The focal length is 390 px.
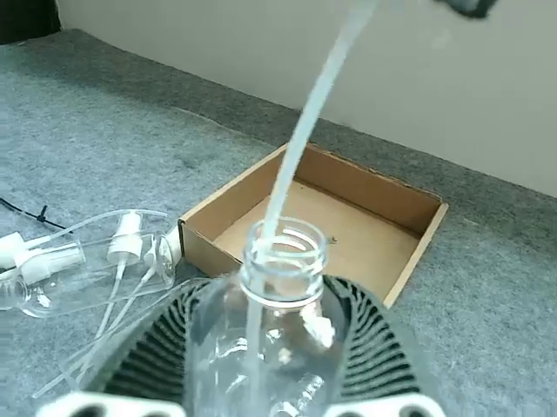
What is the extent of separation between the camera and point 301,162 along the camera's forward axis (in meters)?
0.391

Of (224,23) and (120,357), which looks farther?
(224,23)

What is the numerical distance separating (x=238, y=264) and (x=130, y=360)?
0.596ft

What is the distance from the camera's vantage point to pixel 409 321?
0.282m

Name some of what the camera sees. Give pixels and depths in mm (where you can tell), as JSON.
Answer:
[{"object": "cardboard box", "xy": [409, 204], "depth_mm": 348}, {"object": "bottle", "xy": [278, 261]}]

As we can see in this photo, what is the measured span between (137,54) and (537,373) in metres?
0.637

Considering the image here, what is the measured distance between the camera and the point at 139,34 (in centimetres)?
59.1

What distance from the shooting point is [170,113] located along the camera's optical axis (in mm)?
483

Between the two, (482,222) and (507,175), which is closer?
(482,222)

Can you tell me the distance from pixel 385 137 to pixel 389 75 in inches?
2.92

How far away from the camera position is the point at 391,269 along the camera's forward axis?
317 mm

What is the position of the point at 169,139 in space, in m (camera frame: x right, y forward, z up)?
(-0.132, 0.437, 0.078)

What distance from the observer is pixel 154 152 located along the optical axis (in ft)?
1.366

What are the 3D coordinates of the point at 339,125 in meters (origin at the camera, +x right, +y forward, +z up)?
(0.065, 0.496, 0.106)

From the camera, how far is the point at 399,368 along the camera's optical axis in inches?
3.27

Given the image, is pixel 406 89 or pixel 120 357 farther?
pixel 406 89

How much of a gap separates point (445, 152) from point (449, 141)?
15 millimetres

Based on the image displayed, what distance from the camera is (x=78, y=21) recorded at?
2.104ft
